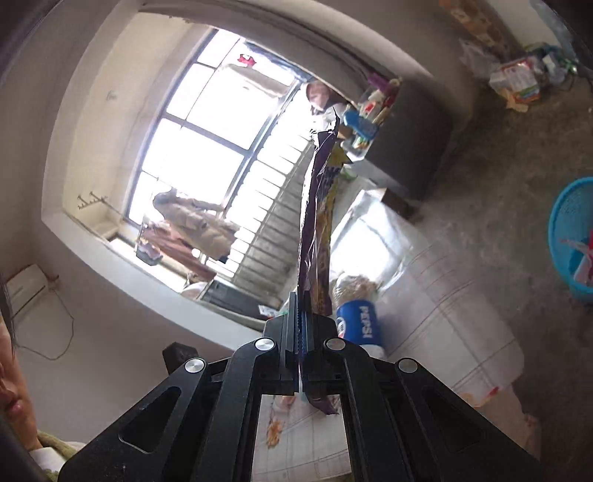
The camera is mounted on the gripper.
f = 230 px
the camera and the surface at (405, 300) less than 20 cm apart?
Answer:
No
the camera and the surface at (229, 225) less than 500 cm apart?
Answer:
Yes
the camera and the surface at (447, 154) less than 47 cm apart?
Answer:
No
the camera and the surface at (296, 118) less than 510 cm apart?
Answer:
Yes
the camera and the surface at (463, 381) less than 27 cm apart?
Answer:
Yes
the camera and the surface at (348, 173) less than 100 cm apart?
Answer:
No
